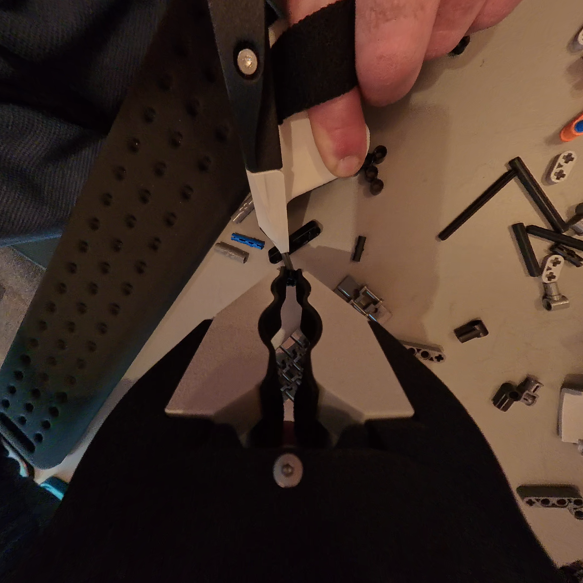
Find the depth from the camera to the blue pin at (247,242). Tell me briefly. Roughly 17.8 cm from the viewpoint.
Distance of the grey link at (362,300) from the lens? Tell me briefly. The camera is 16.8 cm from the grey link at (362,300).
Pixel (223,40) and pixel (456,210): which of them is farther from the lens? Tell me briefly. That would be pixel (456,210).
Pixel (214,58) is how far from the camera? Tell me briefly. I'd estimate 14.8 cm.
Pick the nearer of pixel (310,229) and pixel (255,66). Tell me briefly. Pixel (255,66) is nearer.
